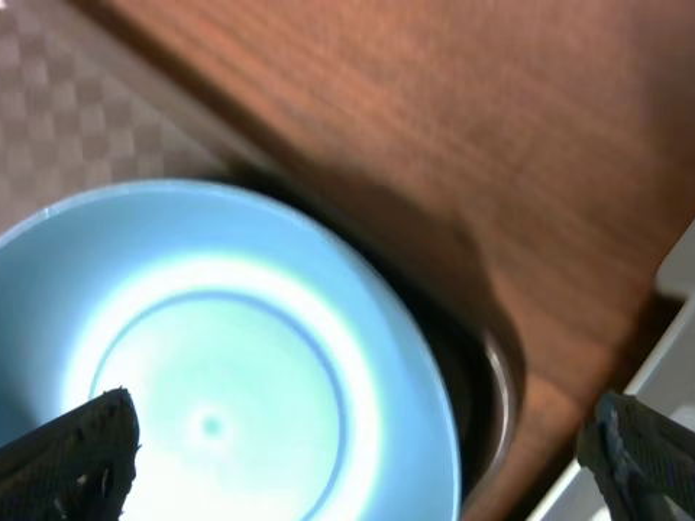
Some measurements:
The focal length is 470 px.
The point at (381, 246) and the point at (422, 450): which is further from the camera?
=> The point at (381, 246).
Find the distance between the point at (48, 165) and the camera. Use inches.
=> 8.5 in.
depth of the point at (81, 112)
Use inches.
=> 8.4 in.
Estimate the real-world distance between the point at (48, 165) and the point at (422, 450). Use inches.
=> 8.0 in.
If you measured straight from the point at (380, 187) to the point at (81, 112) with a ruler, what would you get? Use inches.
=> 5.5 in.
What's the depth of the point at (380, 187) in this frame? Use inches.
=> 8.1 in.
